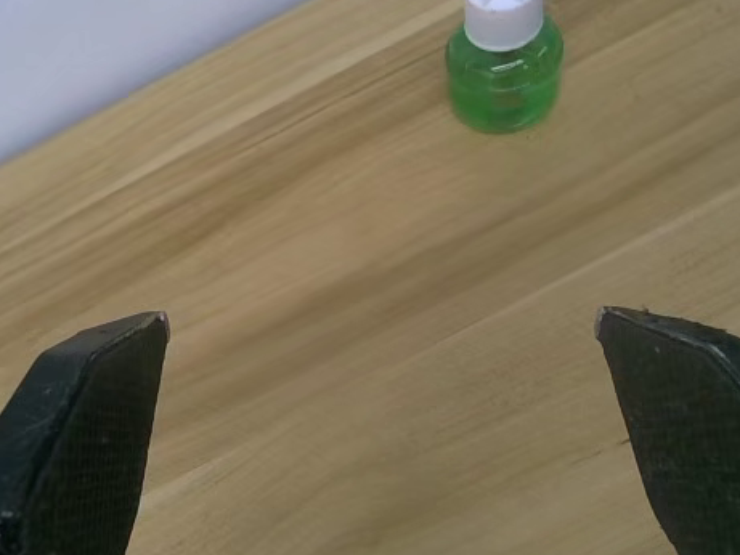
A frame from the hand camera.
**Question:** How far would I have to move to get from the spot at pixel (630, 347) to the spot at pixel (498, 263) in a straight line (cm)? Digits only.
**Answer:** 14.7

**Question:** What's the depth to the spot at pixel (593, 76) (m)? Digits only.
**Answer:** 0.270

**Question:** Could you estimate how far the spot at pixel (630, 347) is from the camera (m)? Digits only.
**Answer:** 0.099

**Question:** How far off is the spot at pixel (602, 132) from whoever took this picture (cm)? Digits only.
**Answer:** 25.8

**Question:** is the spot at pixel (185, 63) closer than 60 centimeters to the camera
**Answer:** Yes

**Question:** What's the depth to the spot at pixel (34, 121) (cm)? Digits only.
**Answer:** 31.7

